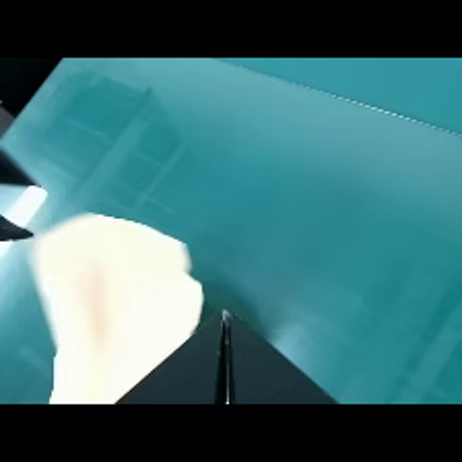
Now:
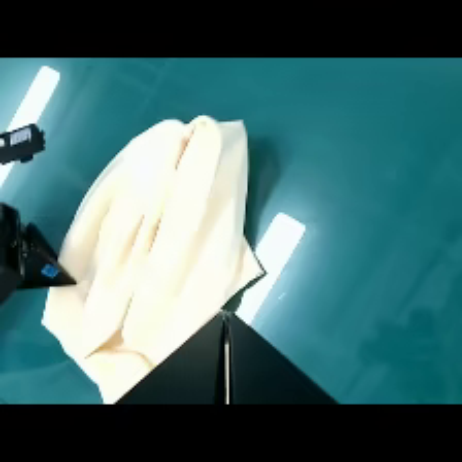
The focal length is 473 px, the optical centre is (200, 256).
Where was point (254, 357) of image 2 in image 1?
on the gripper
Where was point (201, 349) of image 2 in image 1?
on the gripper
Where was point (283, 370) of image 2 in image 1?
on the gripper
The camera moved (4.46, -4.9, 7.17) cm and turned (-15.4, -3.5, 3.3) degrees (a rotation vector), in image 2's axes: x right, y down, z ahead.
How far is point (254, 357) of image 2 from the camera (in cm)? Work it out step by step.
In image 1: it moves with the camera, so can't triangulate
Depth ≈ 12.9 cm
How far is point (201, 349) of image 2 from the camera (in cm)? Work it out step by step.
In image 1: it moves with the camera, so can't triangulate
Depth ≈ 13.4 cm
